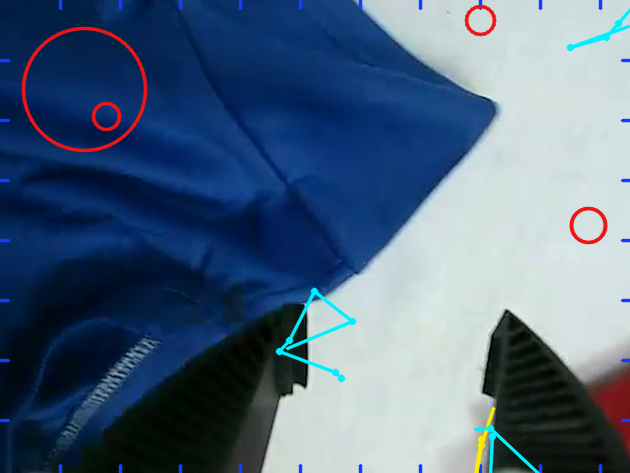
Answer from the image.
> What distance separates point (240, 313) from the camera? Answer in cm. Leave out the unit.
21.8
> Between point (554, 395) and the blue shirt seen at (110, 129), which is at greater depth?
blue shirt seen at (110, 129)
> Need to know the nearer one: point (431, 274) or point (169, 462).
point (169, 462)
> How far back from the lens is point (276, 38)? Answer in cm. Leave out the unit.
21.6
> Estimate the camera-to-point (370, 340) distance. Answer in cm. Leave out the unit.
24.0
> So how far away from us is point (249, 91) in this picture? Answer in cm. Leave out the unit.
21.5
